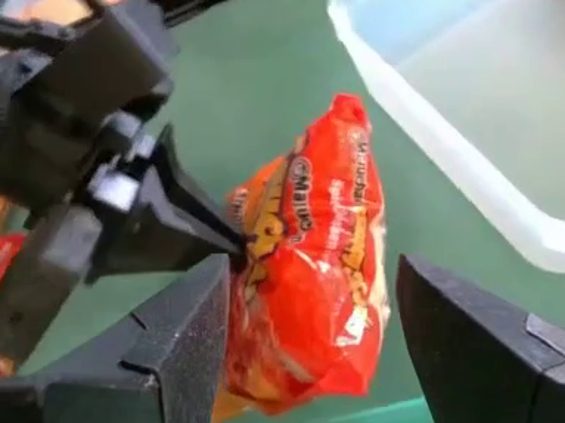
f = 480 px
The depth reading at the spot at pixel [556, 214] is 0.238 metres.
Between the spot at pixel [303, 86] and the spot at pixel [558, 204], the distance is 0.182 metres.
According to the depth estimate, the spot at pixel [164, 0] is 0.434 metres from the camera.
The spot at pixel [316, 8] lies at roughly 0.375 metres from the camera.
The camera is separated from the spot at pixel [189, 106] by 0.372 metres.
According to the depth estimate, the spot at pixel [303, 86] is 0.341 metres from the camera.
